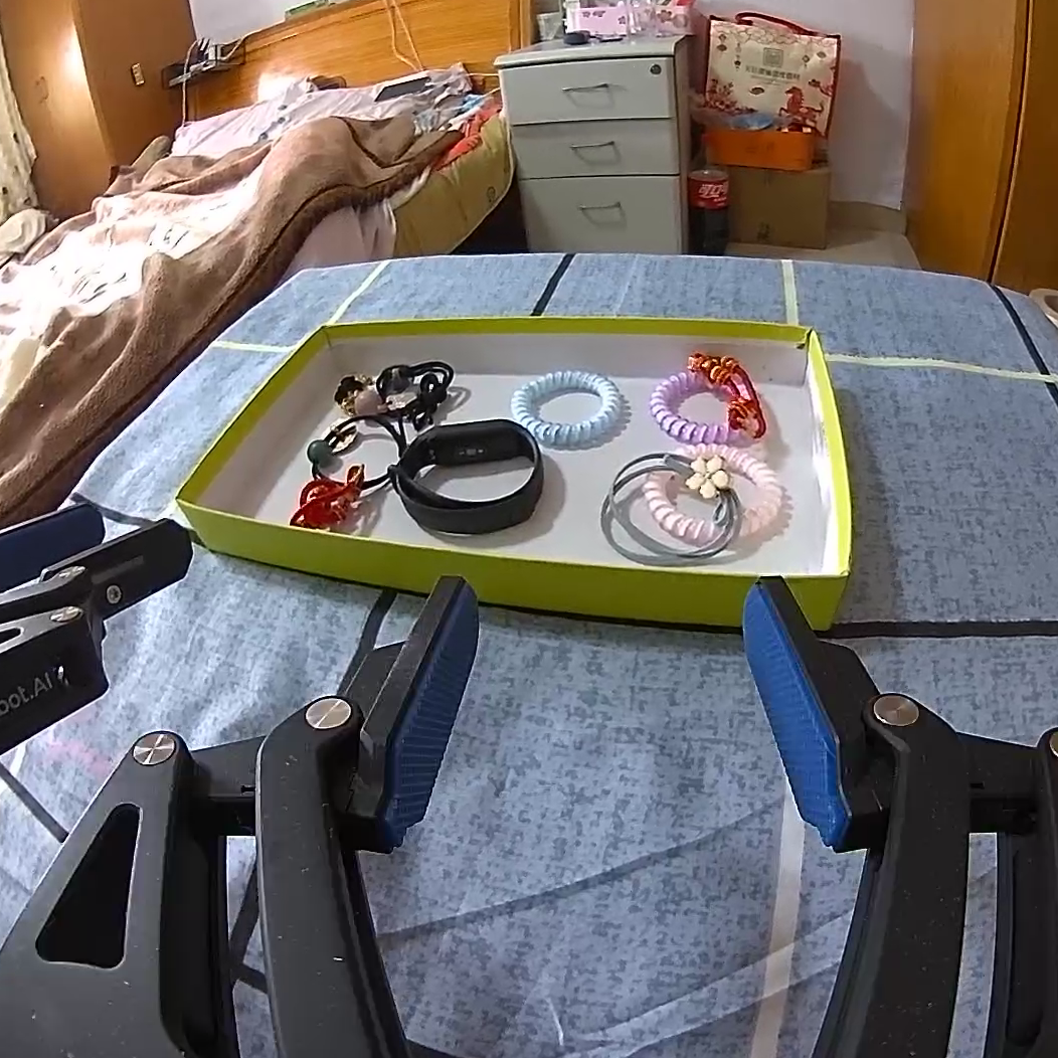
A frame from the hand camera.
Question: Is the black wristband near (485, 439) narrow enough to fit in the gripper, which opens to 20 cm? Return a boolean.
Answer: true

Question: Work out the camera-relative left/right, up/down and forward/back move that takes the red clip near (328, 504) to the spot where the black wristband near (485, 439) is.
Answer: right 6.6 cm, up 2.7 cm, forward 2.3 cm

